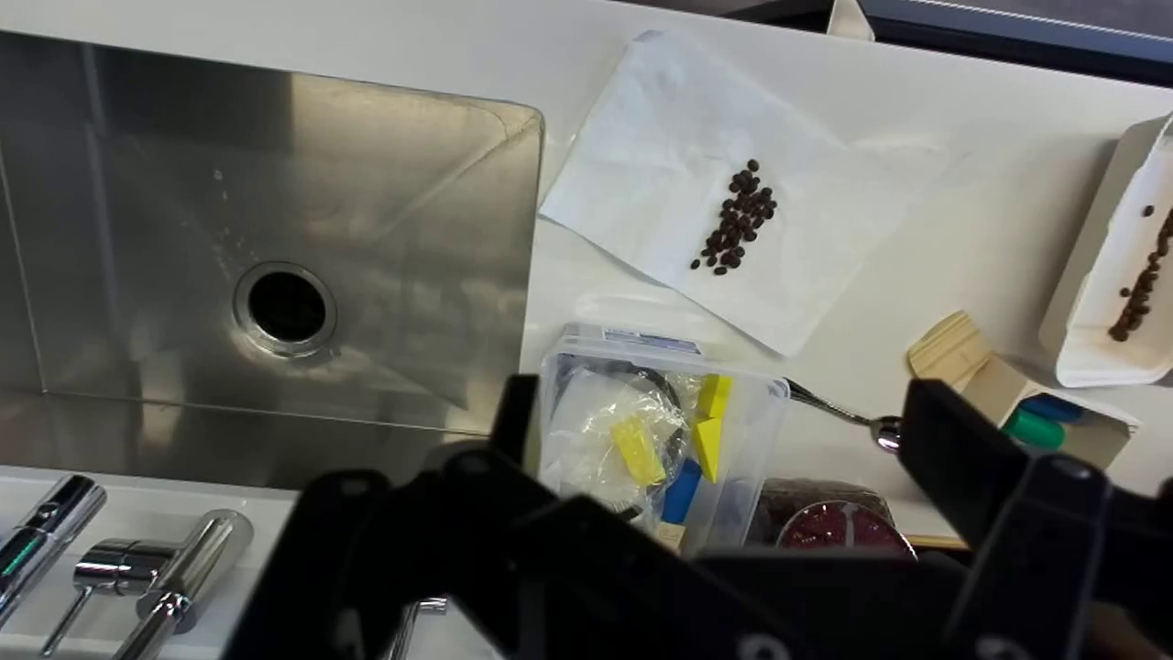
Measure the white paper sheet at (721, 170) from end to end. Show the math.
Actual span ~ 27.7 cm
Opposite edges: (597, 99), (868, 255)
Span in pixels = sqrt((868 - 597)**2 + (255 - 99)**2) = 313 px
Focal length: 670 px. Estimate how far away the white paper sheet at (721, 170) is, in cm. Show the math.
Distance from the camera = focal length * actual span / span in pixels = 670 * 27.7 / 313 = 59.3 cm
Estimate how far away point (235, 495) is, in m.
0.676
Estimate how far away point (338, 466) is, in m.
0.664
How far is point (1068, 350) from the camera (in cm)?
62.8
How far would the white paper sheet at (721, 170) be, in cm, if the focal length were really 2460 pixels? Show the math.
Distance from the camera = focal length * actual span / span in pixels = 2460 * 27.7 / 313 = 217.7 cm
